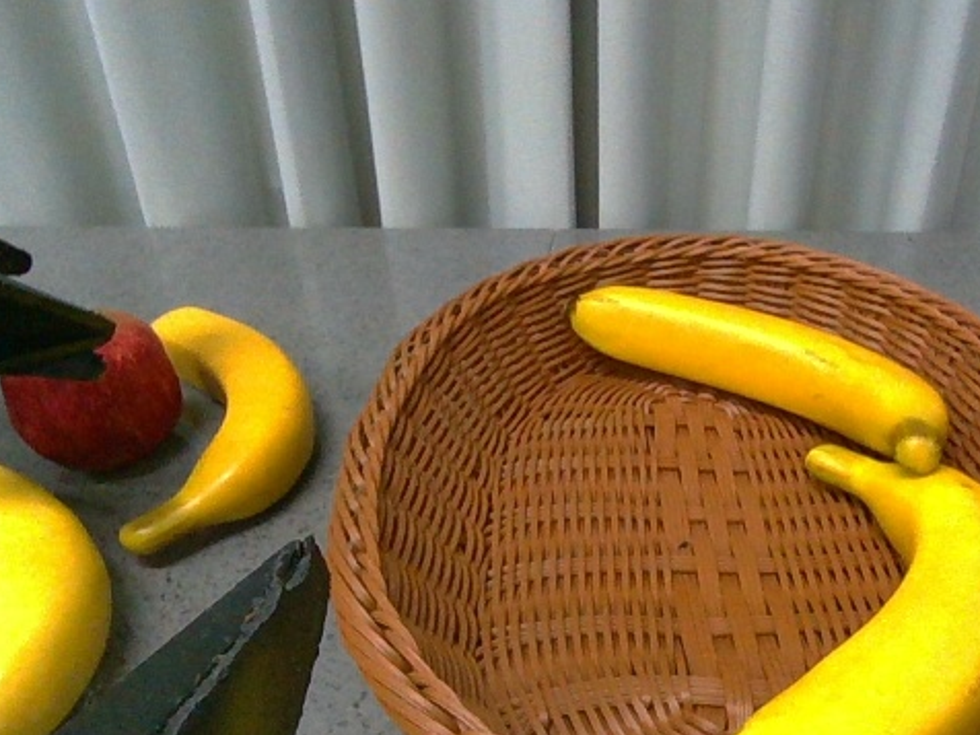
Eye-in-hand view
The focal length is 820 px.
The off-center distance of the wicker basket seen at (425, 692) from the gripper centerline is 42 mm left.
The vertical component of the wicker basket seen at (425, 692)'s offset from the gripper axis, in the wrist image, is 95 mm down.
